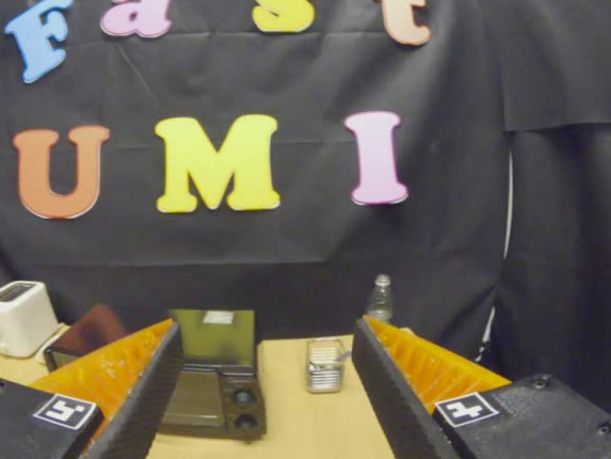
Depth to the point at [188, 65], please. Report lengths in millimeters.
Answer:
858 mm
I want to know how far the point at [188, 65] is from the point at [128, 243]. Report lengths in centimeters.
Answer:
63 cm
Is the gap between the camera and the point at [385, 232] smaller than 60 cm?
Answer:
nope
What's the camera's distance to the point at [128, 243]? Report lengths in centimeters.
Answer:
91 cm
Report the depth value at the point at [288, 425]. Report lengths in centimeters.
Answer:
54 cm
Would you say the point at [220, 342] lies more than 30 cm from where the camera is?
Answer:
yep
